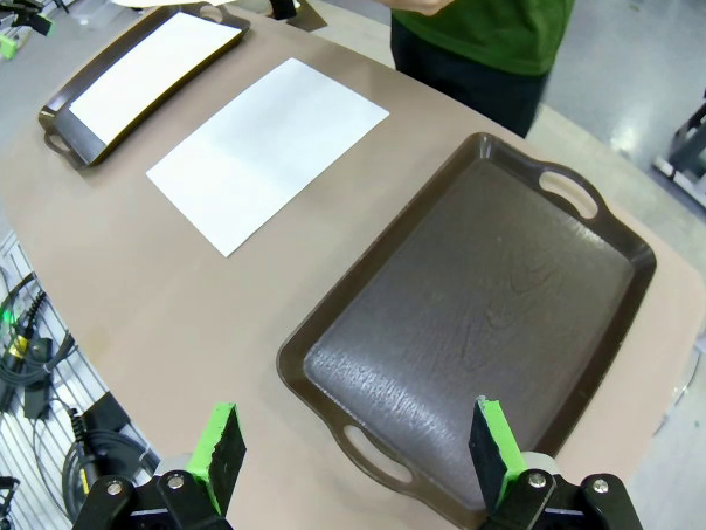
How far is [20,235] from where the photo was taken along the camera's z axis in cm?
60.3

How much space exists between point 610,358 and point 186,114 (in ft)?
2.313

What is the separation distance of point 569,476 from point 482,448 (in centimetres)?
32.6

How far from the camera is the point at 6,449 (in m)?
0.543

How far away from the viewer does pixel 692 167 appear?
1377mm

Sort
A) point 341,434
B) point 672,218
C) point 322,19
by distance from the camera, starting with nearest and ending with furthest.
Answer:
point 341,434 < point 672,218 < point 322,19

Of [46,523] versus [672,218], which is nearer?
[46,523]

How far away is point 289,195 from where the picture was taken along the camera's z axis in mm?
544

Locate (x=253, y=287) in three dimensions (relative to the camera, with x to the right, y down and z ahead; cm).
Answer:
(-12.1, 2.6, 50.5)

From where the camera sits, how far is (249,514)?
0.402 metres

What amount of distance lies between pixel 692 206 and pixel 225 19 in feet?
5.874

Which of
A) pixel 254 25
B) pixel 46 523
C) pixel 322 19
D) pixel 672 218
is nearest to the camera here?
pixel 46 523

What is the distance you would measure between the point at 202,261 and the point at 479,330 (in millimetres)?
355

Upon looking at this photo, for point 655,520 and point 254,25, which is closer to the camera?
point 254,25

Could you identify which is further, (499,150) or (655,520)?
(655,520)

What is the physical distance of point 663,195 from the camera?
4.601ft

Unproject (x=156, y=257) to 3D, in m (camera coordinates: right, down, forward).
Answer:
(-0.278, -0.012, 0.560)

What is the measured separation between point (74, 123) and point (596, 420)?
34.62 inches

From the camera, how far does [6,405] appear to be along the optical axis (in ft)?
1.847

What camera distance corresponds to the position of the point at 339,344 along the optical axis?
1.481 feet

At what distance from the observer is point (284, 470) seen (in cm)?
41.4

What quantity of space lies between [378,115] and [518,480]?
0.534 metres

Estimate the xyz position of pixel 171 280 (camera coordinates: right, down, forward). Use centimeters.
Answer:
(-24.5, 1.9, 54.0)
